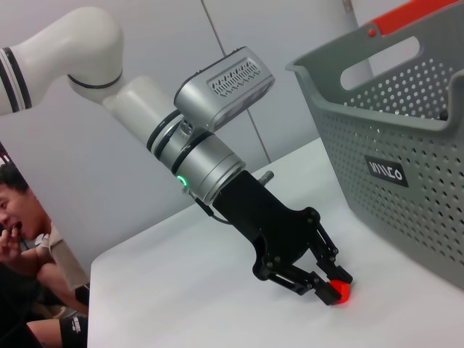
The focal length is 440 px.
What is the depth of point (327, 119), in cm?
44.3
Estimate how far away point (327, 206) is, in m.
0.589
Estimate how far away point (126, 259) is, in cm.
70.6
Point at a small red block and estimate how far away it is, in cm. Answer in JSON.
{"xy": [341, 291], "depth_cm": 41.2}
